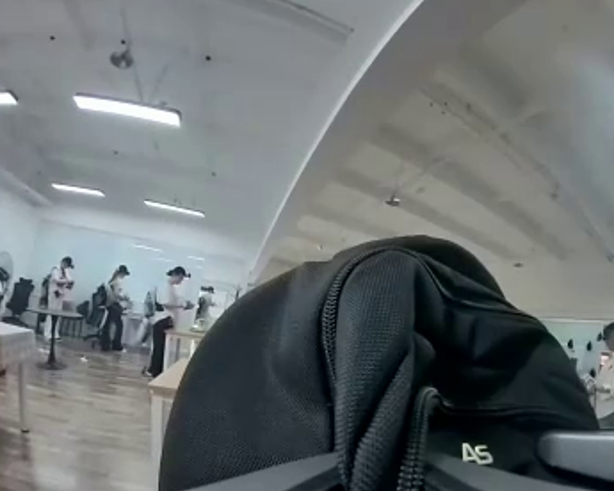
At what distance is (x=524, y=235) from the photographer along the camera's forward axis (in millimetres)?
4291

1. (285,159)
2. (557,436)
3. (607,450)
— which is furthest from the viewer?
(285,159)

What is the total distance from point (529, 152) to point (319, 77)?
244.1 centimetres

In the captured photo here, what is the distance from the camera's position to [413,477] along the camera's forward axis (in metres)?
0.064

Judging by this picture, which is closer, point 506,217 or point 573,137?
point 573,137

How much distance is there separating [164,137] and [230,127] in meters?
1.339

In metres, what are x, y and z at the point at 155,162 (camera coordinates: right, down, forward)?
(-2.992, -1.710, 5.412)

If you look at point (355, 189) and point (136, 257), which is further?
point (136, 257)

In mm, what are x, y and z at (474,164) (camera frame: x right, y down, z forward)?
(2229, -1260, 3364)

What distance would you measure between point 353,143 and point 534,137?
7.575ft

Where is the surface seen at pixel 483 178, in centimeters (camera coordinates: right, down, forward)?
(252.4, -114.2, 355.1)

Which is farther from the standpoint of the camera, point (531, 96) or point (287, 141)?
point (287, 141)

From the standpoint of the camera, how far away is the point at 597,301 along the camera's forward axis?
11.240ft

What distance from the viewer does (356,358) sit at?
0.318 feet

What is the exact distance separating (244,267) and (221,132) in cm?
341.8

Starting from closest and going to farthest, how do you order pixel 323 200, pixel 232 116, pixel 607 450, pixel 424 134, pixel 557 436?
pixel 607 450 < pixel 557 436 < pixel 424 134 < pixel 232 116 < pixel 323 200

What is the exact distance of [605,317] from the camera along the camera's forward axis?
3126 mm

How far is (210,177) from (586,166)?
6158 millimetres

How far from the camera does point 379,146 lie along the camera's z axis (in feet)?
11.518

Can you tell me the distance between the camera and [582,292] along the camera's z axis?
3784 mm

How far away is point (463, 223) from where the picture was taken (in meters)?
5.055

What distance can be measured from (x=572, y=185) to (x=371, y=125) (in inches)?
127.55

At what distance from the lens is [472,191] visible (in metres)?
3.771
